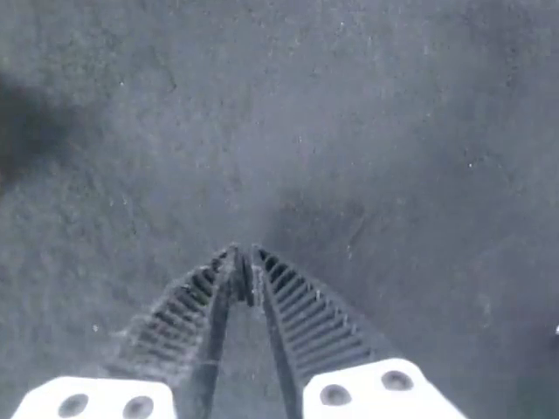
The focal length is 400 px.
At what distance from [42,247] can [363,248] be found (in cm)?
11.8

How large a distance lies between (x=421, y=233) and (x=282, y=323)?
8.2 centimetres

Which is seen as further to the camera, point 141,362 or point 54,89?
point 54,89

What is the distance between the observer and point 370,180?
5.98 inches

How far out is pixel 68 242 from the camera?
14.5 centimetres

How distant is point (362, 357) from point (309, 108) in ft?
0.313

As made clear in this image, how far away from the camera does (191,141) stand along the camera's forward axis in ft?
0.485

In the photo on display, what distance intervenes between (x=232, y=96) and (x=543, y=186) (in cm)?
12.6

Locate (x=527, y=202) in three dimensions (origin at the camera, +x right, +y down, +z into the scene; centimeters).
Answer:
(9.9, 0.0, 15.5)

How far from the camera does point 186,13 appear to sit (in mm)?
148

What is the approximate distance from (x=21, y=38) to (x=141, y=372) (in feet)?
0.433

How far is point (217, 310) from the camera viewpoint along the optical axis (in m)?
0.104

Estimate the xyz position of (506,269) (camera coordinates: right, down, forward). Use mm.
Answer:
(90, 26, 155)

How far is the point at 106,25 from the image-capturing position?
14.6 centimetres

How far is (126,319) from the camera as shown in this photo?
0.146 m

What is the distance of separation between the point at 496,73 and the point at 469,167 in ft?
0.124

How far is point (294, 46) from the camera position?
0.493ft

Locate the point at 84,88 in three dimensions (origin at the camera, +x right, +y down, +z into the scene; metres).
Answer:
(-0.070, -0.042, 0.146)

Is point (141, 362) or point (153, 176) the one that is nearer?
point (141, 362)

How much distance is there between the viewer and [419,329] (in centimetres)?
15.3
